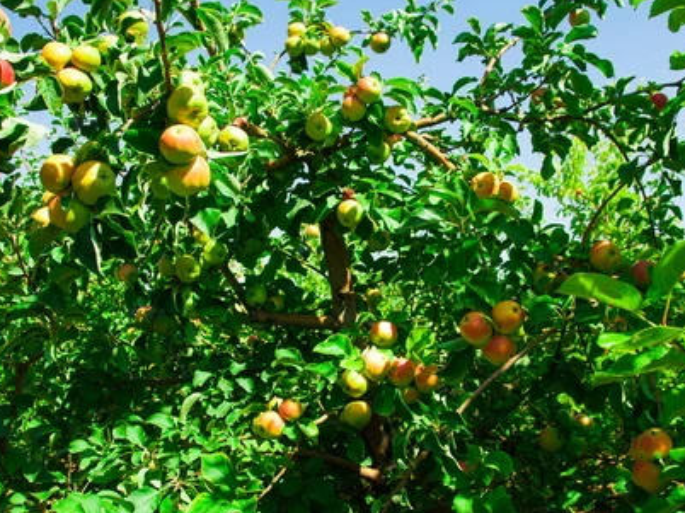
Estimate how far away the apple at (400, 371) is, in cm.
201.6
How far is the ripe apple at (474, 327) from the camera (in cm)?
181.6
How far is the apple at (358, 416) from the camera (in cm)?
213.1
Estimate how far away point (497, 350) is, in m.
1.831
